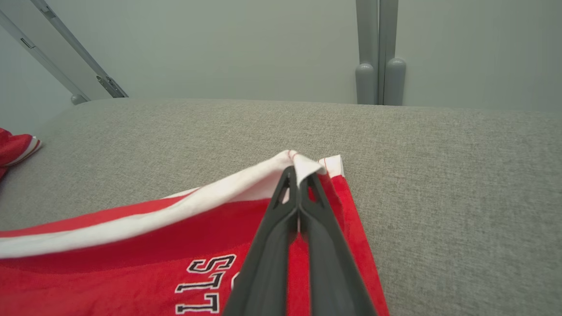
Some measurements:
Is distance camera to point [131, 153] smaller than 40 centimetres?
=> yes
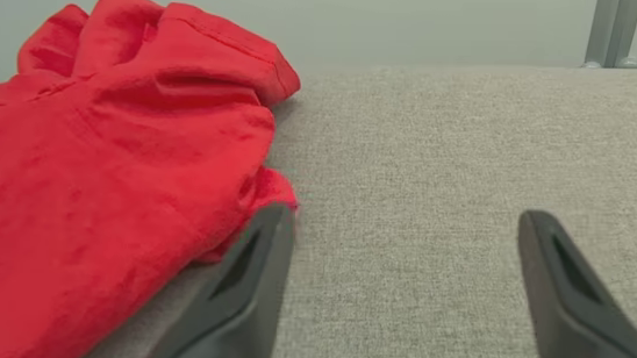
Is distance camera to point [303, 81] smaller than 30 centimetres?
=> no
